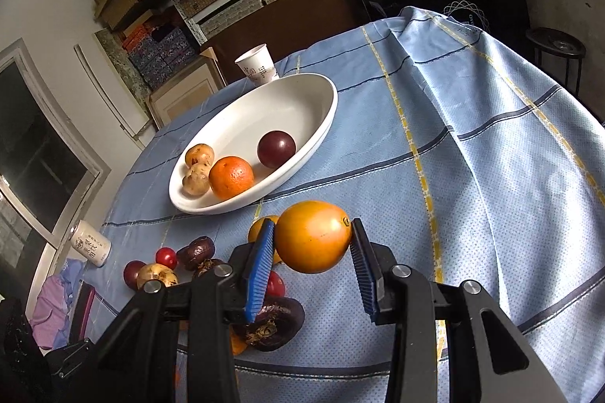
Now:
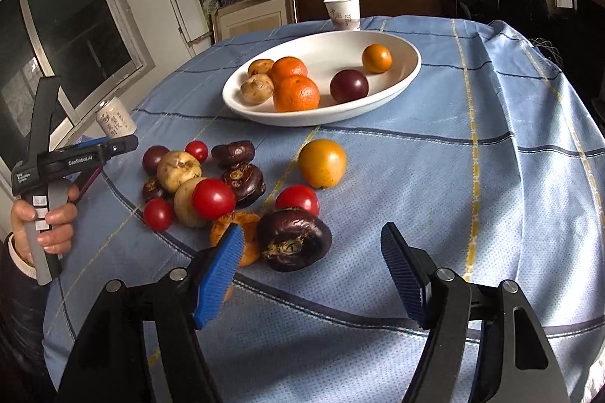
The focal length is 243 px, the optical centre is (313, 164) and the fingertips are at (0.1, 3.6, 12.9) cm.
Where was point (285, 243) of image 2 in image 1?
[261, 329]
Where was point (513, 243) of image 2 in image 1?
[483, 245]
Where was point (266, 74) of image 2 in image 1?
[202, 161]
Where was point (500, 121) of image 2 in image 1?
[434, 118]
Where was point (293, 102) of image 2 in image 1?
[228, 188]
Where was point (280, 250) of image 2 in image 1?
[259, 335]
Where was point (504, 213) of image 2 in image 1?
[463, 220]
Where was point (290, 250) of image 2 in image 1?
[268, 332]
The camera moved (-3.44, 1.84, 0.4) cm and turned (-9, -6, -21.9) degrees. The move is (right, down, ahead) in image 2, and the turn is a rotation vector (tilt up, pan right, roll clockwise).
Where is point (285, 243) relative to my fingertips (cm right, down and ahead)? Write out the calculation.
Match in image 1: (261, 329)
Lens distortion: too large to triangulate
Depth ~ 13.3 cm
Right of the camera ~ -1.6 cm
Down from the camera ~ 4.5 cm
Offset = (right, down, depth) - fingertips = (-1.6, 4.5, 13.3) - (0.1, 3.6, 12.9) = (-1.7, 0.9, 0.4) cm
Between the fingers? yes
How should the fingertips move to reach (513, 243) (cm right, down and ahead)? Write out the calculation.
Match in image 1: (483, 245)
Lens distortion: too large to triangulate
Depth ~ 11.0 cm
Right of the camera ~ 12.8 cm
Down from the camera ~ 5.0 cm
Offset = (right, down, depth) - fingertips = (12.8, 5.0, 11.0) - (0.1, 3.6, 12.9) = (12.7, 1.4, -1.9) cm
Between the fingers? no
